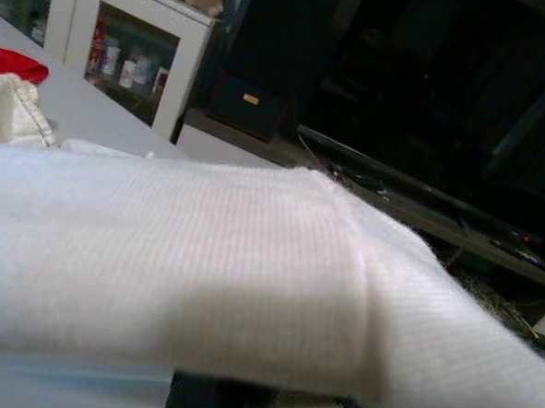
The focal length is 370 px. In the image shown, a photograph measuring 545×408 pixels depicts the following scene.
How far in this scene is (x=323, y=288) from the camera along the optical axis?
2.54 inches

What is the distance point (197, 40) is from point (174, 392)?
3.815 feet

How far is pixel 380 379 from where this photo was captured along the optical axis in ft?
0.20

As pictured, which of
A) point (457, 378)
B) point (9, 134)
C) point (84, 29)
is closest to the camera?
point (457, 378)

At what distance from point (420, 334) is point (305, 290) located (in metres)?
0.02

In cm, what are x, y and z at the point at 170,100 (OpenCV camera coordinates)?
(-32.3, -32.7, 116.9)

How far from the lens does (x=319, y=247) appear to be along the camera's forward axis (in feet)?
0.23

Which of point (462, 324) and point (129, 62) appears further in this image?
point (129, 62)

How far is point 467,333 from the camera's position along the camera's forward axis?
0.199 feet

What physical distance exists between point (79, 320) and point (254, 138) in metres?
1.21

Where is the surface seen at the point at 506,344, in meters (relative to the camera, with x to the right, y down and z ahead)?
(0.039, 0.023, 0.061)

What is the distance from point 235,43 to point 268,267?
3.863 ft

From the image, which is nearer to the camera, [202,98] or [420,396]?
[420,396]

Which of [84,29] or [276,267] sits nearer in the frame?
[276,267]

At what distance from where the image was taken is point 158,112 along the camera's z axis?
1.18m

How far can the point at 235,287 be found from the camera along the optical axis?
2.44 inches

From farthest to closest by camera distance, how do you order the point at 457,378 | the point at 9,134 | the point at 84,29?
the point at 84,29
the point at 9,134
the point at 457,378

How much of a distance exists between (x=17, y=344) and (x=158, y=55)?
1275 millimetres

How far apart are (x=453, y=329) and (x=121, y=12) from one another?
1.29 m

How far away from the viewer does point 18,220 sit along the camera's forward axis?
69 mm

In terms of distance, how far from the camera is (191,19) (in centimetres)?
106.1

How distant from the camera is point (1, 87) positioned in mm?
396

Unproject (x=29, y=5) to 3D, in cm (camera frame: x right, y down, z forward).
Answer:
(-79.4, -65.3, 120.6)
